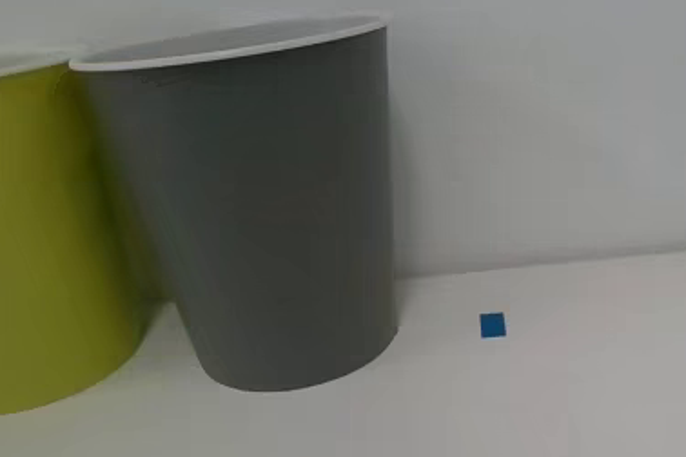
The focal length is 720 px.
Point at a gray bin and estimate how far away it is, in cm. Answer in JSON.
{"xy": [267, 194], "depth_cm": 43.1}
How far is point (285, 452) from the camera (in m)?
0.440
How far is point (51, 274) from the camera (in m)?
0.489
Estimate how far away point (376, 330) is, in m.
0.526
